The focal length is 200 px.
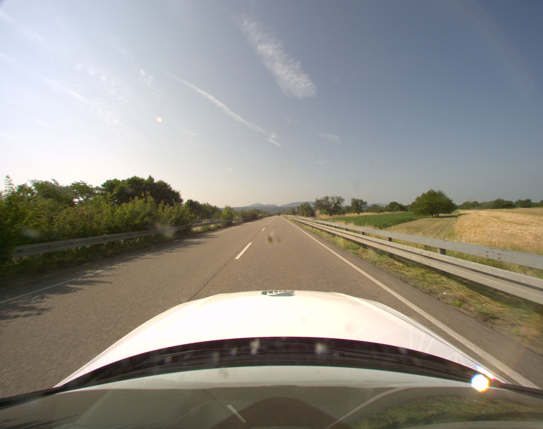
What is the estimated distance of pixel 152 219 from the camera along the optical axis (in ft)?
35.7

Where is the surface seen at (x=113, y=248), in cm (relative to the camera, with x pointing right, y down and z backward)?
(-694, 148, -869)

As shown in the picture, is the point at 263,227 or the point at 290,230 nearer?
the point at 290,230

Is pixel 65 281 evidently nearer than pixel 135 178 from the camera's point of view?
Yes

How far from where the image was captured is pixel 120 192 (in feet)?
120

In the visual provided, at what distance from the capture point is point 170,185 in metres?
46.0

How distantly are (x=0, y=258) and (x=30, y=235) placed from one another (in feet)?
2.45

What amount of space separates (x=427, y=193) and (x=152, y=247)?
256ft

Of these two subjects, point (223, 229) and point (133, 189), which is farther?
point (133, 189)

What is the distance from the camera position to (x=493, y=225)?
892 inches

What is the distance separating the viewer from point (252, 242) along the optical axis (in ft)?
36.8

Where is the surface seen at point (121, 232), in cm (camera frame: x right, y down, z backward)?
(-683, 85, -901)

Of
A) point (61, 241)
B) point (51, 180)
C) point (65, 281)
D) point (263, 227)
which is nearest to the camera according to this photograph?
point (65, 281)

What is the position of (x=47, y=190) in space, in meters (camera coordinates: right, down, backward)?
(-30.57, -2.99, -27.24)

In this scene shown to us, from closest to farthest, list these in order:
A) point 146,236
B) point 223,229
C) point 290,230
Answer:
point 146,236 < point 290,230 < point 223,229

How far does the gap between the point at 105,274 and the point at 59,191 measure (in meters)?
31.2

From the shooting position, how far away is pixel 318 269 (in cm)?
555

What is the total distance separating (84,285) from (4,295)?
4.11 ft

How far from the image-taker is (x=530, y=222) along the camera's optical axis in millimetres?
25152

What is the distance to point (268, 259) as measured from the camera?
6941 millimetres

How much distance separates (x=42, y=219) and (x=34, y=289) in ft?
7.68

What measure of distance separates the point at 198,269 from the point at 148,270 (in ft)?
4.51

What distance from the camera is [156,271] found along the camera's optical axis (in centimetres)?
563
